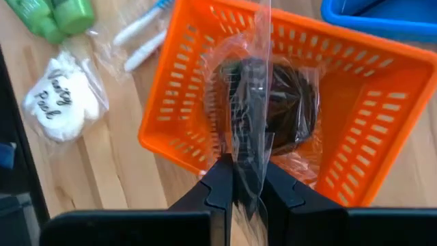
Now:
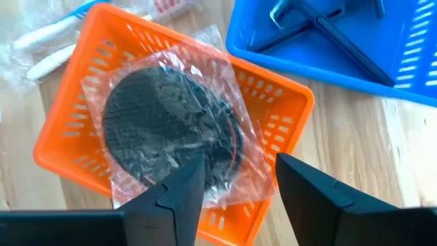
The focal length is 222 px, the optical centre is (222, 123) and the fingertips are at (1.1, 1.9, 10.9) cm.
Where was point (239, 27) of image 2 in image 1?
out of view
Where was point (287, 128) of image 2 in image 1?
[397, 105]
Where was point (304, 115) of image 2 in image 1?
[429, 87]
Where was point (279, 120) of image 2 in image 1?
[383, 96]
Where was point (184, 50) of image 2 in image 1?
[267, 24]
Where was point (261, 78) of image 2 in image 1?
[364, 48]
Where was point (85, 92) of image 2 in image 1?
[174, 78]
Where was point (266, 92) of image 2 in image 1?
[366, 64]
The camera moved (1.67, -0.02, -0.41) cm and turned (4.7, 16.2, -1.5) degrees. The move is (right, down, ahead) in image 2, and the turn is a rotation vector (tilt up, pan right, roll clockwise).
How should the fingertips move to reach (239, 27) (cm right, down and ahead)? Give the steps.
Same point in image 1: out of view, so can't triangulate
Depth by eye ≈ 15.1 cm
Right of the camera = (x - centre x) · depth / focal length = (239 - 222) · 15.1 / 222 = 1.2 cm
Down from the camera = (y - centre y) · depth / focal length = (27 - 123) · 15.1 / 222 = -6.5 cm
From the fingertips = (right, down, depth) - fingertips = (1.2, -6.5, 15.1) - (1.1, 1.9, 10.9) = (0.1, -8.4, 4.2) cm
Between the fingers? no
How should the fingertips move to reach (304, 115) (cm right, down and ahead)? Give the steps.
Same point in image 1: (429, 87)
Lens distortion: small
Corrected for the turn = (429, 87) rotated by (-4.7, -16.2, 1.5) degrees = (334, 114)
Shift in x = 334 - 304 = 30 px
Pixels from centre = 334 - 222 = 112 px
Depth = (focal length · move right - pixels from centre · move ahead) / shift = (222 · 1.67 - 112 · (-0.41)) / 30 = (370.74 - (-45.92)) / 30 = 416.66 / 30 = 13.9 cm
Right of the camera = (x - centre x) · depth / focal length = (304 - 222) · 13.9 / 222 = 5.1 cm
Down from the camera = (y - centre y) · depth / focal length = (115 - 123) · 13.9 / 222 = -0.5 cm
From the fingertips = (right, down, depth) - fingertips = (5.1, -0.5, 13.9) - (1.1, 1.9, 10.9) = (4.0, -2.4, 3.0) cm
Between the fingers? no
